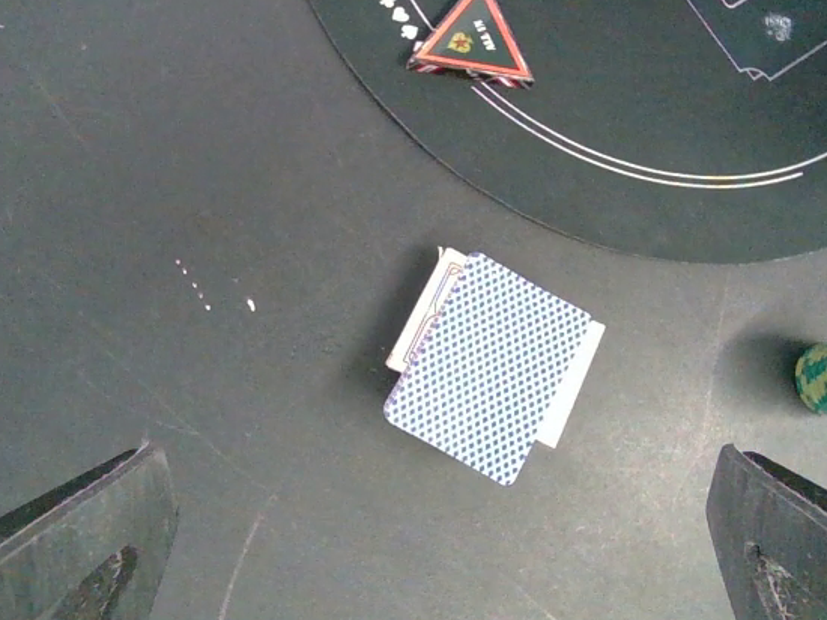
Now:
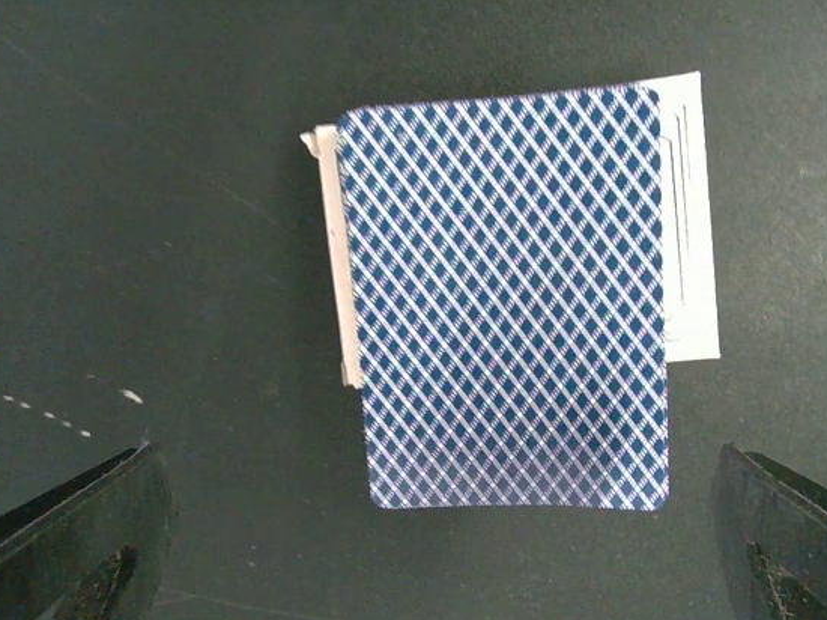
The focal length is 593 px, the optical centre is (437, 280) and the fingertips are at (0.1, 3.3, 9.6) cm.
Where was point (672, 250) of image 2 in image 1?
[560, 392]
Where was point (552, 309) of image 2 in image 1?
[504, 388]
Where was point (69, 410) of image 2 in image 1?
[209, 289]
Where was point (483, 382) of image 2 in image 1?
[459, 401]
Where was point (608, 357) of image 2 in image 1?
[515, 420]
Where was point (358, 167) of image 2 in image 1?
[466, 278]
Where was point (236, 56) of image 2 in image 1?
[421, 191]
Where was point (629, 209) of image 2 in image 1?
[554, 366]
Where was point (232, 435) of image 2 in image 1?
[289, 360]
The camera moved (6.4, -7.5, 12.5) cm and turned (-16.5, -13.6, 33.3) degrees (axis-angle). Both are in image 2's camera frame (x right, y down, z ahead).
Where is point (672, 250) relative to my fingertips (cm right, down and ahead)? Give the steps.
In image 1: (560, 392)
Lens distortion: small
With the camera's turn undone = (560, 392) rotated by (16.5, 13.6, -33.3) degrees = (707, 94)
Shift in y = 94 - 250 = -156 px
Pixels from centre = 94 - 280 = -186 px
Depth = (focal length · move down - pixels from centre · move ahead) / shift = (593 · (-7.5) - (-186) · 12.5) / (-156) = (-4447.5 - (-2325)) / (-156) = -2122.5 / (-156) = 13.6 cm
Right of the camera = (x - centre x) · depth / focal length = (672 - 437) · 13.6 / 593 = 5.4 cm
Down from the camera = (y - centre y) · depth / focal length = (250 - 280) · 13.6 / 593 = -0.7 cm
From the fingertips = (right, down, depth) - fingertips = (5.4, -0.7, 13.6) - (0.1, 3.3, 9.6) = (5.3, -4.0, 4.0) cm
Between the fingers? no
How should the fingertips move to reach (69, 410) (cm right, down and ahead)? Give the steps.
In image 1: (209, 289)
Lens distortion: small
With the camera's turn undone = (209, 289) rotated by (16.5, 13.6, -33.3) degrees = (344, 209)
Shift in x = 344 - 69 = 275 px
Pixels from centre = 344 - 437 = -93 px
Depth = (focal length · move right - pixels from centre · move ahead) / shift = (593 · 6.4 - (-93) · 12.5) / 275 = (3795.2 - (-1162.5)) / 275 = 4957.7 / 275 = 18.0 cm
Right of the camera = (x - centre x) · depth / focal length = (69 - 437) · 18.0 / 593 = -11.2 cm
Down from the camera = (y - centre y) · depth / focal length = (410 - 280) · 18.0 / 593 = 3.9 cm
From the fingertips = (right, down, depth) - fingertips = (-11.2, 3.9, 18.0) - (0.1, 3.3, 9.6) = (-11.3, 0.6, 8.4) cm
Between the fingers? no
